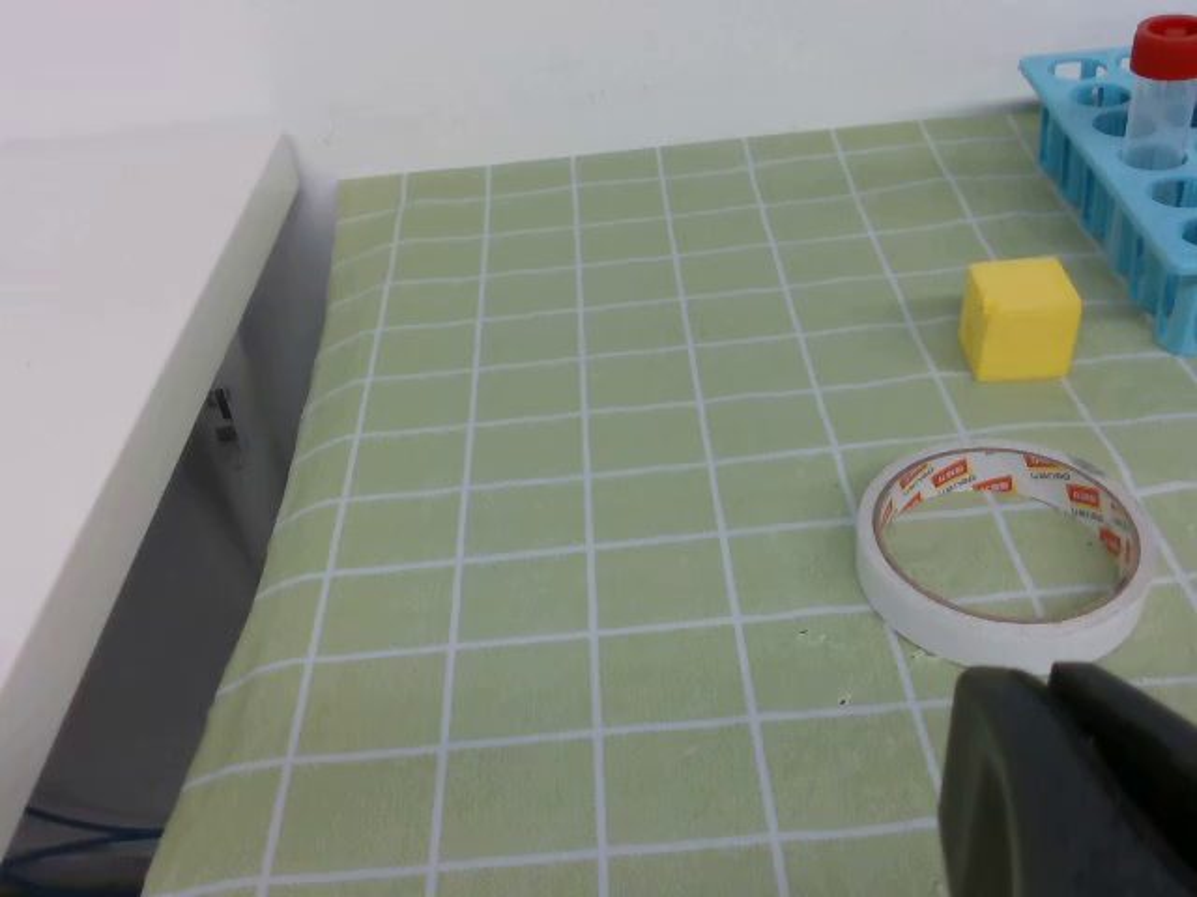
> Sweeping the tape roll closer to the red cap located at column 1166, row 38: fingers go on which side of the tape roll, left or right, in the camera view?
Left.
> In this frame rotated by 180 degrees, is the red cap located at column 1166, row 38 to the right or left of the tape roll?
Left.
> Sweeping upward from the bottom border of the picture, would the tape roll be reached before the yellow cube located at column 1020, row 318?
Yes.
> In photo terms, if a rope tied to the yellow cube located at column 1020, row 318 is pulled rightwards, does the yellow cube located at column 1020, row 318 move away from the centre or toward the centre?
Away from the centre.
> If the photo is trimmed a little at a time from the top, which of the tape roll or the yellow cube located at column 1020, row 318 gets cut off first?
The yellow cube.
